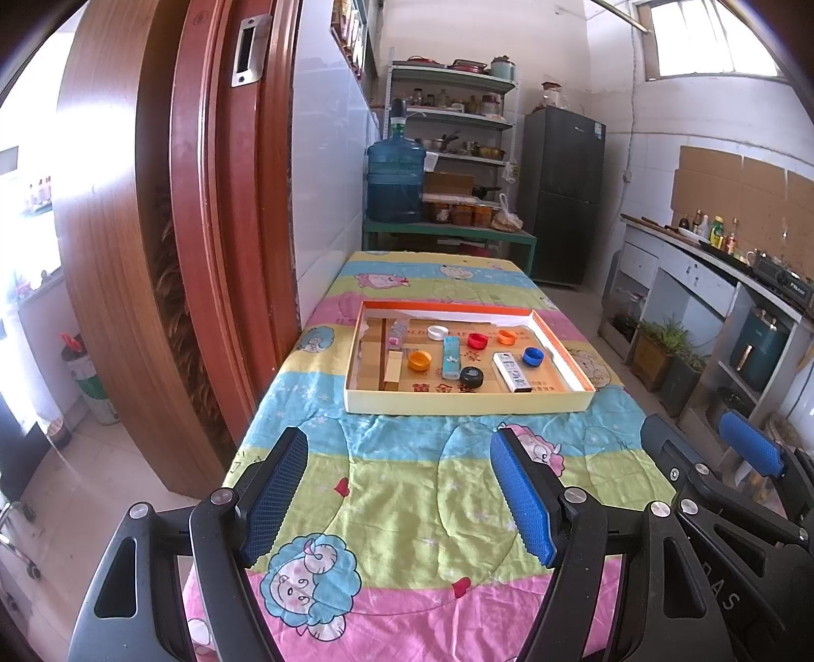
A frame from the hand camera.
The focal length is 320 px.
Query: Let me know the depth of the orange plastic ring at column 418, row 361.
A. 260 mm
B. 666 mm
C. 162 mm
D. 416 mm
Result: D
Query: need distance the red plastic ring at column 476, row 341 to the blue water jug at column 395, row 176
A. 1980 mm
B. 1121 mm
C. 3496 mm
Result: B
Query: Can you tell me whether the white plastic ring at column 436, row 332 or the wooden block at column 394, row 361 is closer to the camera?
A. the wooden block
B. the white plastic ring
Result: A
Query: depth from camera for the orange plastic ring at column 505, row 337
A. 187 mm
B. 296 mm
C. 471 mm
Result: C
